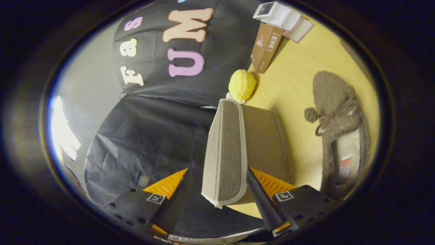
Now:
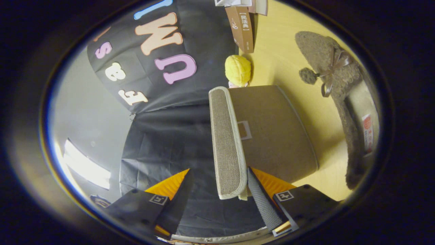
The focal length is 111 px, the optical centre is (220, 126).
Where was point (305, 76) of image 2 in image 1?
[309, 114]
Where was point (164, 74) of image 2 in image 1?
[170, 65]
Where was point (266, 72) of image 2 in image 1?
[268, 97]
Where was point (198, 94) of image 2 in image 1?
[193, 95]
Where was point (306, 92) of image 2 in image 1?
[298, 127]
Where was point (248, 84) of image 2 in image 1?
[246, 102]
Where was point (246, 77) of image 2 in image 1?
[246, 95]
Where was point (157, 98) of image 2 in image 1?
[152, 86]
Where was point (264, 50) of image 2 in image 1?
[275, 76]
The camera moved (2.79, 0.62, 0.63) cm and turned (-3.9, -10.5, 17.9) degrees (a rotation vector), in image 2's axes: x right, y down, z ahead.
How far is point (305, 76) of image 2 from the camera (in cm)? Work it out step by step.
Same point in image 1: (309, 114)
Lens distortion: too large to triangulate
Depth ≈ 9.4 cm
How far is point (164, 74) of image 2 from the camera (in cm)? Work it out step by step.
Same point in image 1: (170, 65)
Lens distortion: too large to triangulate
Depth ≈ 76.1 cm
